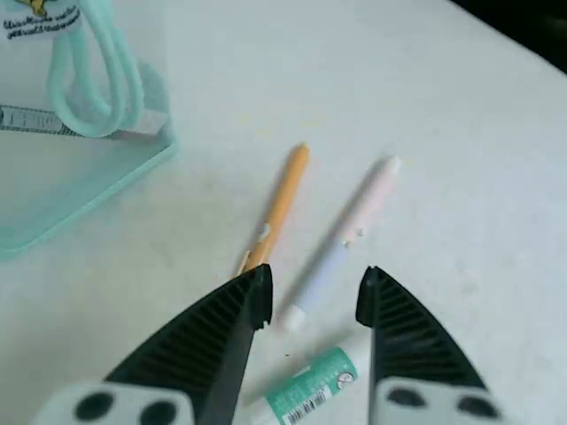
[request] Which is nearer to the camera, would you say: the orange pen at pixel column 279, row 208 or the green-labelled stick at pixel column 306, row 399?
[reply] the green-labelled stick
